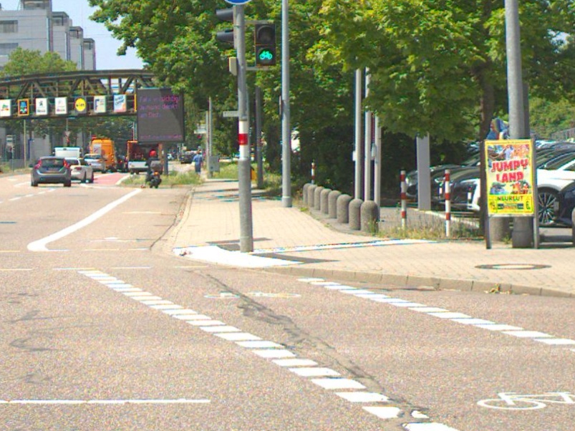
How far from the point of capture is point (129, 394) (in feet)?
45.1

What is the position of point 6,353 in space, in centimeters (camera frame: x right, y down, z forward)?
(-187, 91, 1630)

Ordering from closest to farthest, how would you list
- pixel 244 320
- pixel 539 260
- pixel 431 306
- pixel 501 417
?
pixel 501 417
pixel 244 320
pixel 431 306
pixel 539 260

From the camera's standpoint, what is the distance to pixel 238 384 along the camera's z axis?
14288 millimetres

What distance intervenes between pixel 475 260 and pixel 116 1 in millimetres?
41384

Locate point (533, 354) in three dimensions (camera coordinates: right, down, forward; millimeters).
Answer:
(1585, 888, 15972)

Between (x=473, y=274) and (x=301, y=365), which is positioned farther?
(x=473, y=274)

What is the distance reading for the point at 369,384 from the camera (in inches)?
557

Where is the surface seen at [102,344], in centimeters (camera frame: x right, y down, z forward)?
(-128, 89, 1700)

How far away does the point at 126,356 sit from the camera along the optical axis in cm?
1611

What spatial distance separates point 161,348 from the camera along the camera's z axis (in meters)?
16.8

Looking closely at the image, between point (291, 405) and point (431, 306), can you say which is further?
point (431, 306)

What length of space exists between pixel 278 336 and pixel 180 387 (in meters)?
3.43

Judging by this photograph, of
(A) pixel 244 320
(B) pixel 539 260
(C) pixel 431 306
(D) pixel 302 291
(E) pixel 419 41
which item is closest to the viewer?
(A) pixel 244 320

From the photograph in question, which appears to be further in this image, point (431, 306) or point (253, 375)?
point (431, 306)

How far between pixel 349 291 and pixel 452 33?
827 centimetres

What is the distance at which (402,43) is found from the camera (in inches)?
1287

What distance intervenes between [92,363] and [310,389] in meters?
2.15

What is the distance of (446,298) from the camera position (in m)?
21.8

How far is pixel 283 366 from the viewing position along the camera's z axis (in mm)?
15214

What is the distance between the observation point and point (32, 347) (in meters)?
16.8

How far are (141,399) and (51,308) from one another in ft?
24.4

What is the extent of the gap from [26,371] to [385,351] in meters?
2.52
